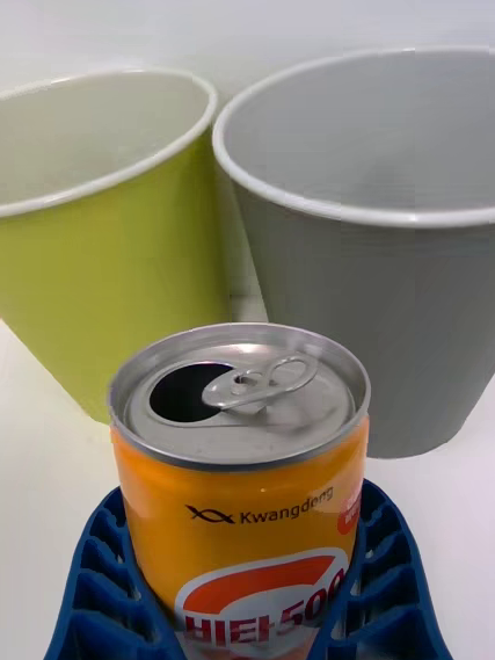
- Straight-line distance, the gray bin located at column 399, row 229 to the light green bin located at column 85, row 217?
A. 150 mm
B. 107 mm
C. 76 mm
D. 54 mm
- A
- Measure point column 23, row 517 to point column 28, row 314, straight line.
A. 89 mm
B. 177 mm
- B
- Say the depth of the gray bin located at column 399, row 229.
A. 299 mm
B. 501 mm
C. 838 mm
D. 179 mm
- D
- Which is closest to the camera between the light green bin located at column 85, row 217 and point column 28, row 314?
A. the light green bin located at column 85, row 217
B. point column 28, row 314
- A
